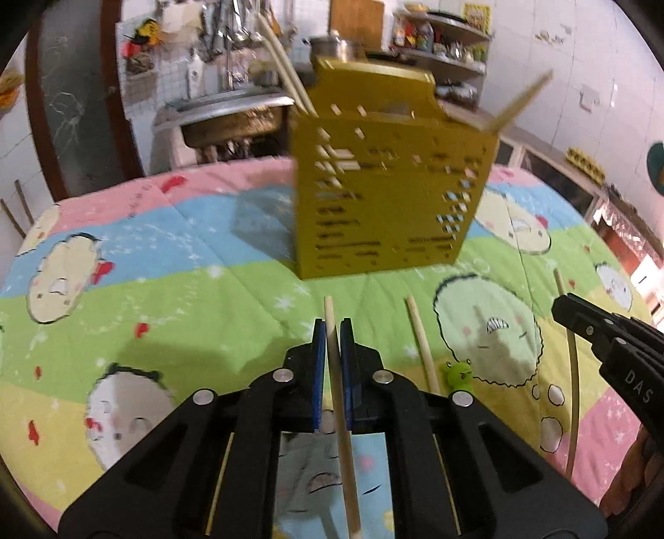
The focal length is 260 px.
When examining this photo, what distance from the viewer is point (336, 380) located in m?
0.11

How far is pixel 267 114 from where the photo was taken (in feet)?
2.89

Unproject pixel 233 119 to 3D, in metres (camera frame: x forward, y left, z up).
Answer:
(0.809, 0.376, 0.550)

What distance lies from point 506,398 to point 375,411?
5.74 inches

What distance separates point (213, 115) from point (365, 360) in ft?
3.01

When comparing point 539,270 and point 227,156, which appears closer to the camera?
point 539,270

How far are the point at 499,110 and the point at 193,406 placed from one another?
2.17m

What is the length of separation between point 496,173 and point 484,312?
337 millimetres

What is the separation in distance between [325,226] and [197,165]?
4.627 ft

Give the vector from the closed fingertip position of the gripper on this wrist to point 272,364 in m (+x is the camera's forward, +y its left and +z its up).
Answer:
(0.023, 0.039, -0.030)

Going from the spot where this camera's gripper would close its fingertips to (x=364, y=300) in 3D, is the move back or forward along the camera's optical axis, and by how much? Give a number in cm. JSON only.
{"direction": "forward", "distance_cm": 6.3}

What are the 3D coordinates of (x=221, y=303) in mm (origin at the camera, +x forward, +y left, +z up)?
(181, 84, -30)

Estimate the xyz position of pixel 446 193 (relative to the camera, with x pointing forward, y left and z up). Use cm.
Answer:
(17.3, -8.5, 5.3)

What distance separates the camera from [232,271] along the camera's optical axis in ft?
0.66

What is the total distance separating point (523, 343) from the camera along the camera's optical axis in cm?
16.7

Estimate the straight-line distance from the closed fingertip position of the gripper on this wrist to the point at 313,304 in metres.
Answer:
0.06

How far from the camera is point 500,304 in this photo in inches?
7.63

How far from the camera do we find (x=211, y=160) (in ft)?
4.12

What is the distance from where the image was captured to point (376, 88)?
173 mm

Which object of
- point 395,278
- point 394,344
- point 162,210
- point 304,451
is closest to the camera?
point 304,451

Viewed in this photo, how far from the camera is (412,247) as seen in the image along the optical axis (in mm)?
205

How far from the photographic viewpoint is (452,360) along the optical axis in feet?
0.52

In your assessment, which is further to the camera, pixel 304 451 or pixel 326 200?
pixel 326 200

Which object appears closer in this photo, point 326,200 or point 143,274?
point 326,200

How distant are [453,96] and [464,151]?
71.28 inches

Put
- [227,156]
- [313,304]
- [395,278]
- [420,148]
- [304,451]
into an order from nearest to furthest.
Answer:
[304,451] < [420,148] < [313,304] < [395,278] < [227,156]

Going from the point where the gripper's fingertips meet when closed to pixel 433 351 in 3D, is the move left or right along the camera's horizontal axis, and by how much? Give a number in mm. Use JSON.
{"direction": "right", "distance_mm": 72}
